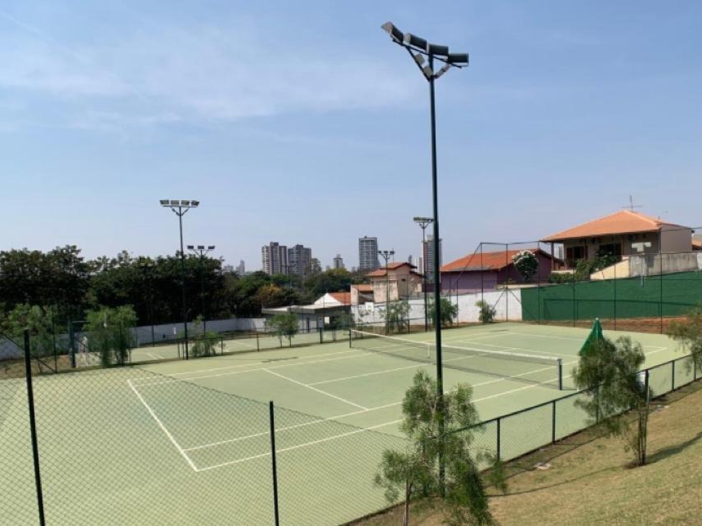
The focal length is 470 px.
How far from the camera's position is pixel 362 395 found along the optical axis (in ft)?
58.2

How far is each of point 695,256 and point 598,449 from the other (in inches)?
1536

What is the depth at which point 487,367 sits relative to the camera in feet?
72.2

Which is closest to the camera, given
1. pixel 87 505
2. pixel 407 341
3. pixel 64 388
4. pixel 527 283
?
pixel 87 505

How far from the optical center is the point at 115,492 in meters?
9.59

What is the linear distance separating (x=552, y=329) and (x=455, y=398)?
3273cm

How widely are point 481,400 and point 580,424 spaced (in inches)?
148

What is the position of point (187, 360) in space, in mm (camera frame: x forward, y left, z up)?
(28343, 9736, -5835)

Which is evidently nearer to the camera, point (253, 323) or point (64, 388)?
point (64, 388)

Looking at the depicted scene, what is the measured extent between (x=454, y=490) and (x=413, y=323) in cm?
4169

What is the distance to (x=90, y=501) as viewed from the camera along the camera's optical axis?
928 centimetres

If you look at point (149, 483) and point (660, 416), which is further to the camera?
point (660, 416)

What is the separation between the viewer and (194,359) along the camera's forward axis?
2867 centimetres

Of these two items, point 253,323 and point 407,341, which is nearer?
point 407,341

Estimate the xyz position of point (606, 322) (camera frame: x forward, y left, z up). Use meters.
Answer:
(36.43, -19.76, -4.59)

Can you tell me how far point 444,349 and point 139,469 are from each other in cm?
1884

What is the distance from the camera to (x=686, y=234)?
5236cm

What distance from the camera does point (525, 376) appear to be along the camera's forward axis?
19846 mm

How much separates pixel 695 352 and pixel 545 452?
7.31 metres

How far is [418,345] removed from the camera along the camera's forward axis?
96.8 feet

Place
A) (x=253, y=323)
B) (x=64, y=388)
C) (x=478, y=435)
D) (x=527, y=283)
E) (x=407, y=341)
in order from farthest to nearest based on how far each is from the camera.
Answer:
(x=253, y=323)
(x=527, y=283)
(x=407, y=341)
(x=64, y=388)
(x=478, y=435)

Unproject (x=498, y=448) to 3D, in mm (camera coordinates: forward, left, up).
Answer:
(9701, -3039, -3819)

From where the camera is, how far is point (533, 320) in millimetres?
42180
